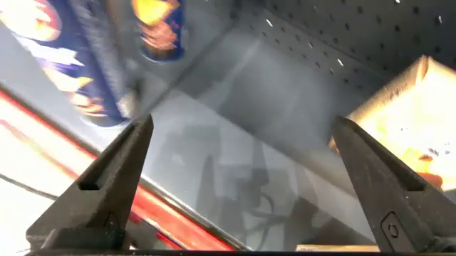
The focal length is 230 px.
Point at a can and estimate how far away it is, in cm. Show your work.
Position in the image: (159, 13)
Edge pixels: (139, 30), (183, 30)
Apparent span = 183 − 139 = 44 px
Physical span ≈ 5.6 cm
Depth = focal length × physical span ÷ apparent span = 230 × 5.6 ÷ 44 = 29.3 cm
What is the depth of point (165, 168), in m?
0.289
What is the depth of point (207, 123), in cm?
32.1
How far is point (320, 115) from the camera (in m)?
0.347
